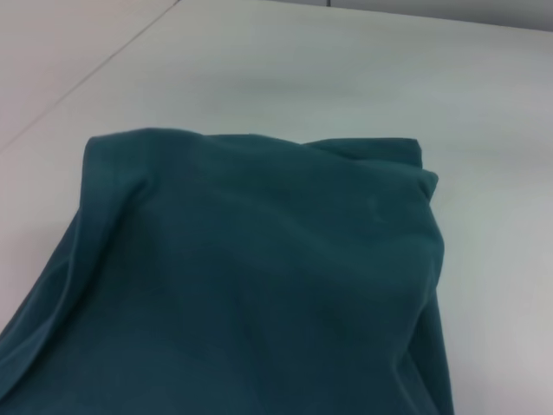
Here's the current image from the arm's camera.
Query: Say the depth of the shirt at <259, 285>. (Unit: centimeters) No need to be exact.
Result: 26 cm
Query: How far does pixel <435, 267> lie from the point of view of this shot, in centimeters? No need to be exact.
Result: 29 cm
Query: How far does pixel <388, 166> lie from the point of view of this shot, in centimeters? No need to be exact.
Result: 33 cm
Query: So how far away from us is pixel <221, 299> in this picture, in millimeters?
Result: 258 mm
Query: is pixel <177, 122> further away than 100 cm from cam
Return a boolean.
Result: False
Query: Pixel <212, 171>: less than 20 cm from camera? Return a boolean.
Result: False
